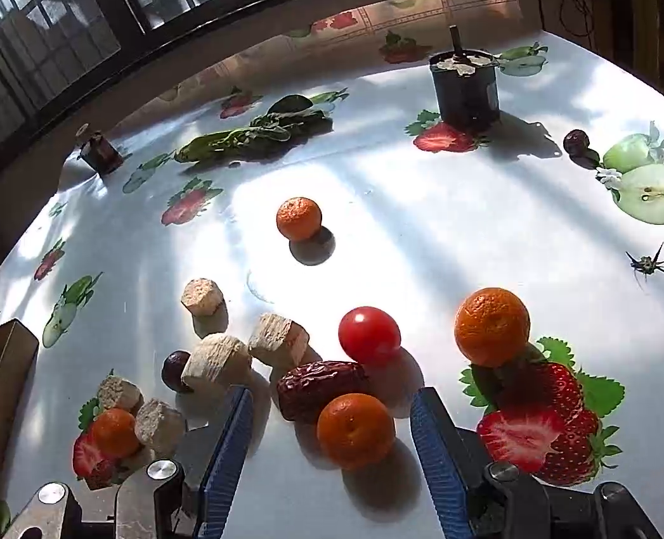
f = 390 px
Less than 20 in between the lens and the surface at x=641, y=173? yes
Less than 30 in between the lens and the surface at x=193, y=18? no
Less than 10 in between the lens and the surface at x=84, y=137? no
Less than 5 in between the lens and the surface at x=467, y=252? no
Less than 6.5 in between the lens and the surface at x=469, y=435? yes
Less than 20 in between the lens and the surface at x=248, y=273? yes
